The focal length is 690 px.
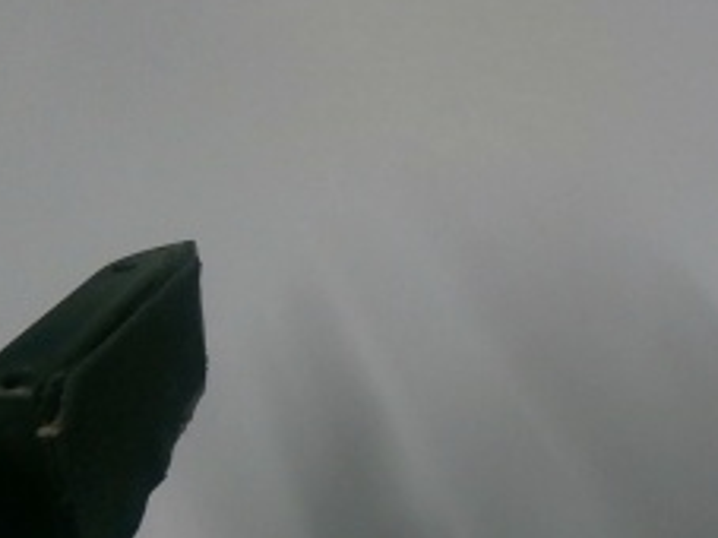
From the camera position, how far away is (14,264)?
0.183 meters

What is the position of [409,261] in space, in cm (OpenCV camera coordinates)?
(1.3, -0.2, 16.9)

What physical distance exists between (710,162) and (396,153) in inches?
3.31

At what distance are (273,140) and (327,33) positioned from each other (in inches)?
1.93

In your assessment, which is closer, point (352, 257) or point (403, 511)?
point (403, 511)

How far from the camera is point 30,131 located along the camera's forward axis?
21.1 cm

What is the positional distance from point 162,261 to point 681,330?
4.52 inches

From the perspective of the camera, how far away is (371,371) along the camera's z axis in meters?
0.154

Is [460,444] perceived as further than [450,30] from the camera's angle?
No

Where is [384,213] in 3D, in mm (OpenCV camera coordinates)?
(7, -14, 178)

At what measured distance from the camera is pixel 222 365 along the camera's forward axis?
0.160m

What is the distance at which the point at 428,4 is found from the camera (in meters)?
0.224

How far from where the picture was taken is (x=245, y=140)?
0.652ft

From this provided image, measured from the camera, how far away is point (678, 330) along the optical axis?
0.150 m

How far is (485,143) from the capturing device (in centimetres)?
18.8

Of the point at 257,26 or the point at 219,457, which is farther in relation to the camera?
the point at 257,26

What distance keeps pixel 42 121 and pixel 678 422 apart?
193 millimetres

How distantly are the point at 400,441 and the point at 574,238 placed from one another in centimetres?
6.6

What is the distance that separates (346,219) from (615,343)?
7.3 cm

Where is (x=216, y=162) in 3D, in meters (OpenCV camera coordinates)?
(-0.039, -0.030, 0.195)

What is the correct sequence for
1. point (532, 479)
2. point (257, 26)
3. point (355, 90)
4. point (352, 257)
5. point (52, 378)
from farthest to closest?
point (257, 26) → point (355, 90) → point (352, 257) → point (532, 479) → point (52, 378)

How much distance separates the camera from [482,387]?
0.149m

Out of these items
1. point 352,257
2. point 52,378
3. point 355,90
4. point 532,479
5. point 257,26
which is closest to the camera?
point 52,378
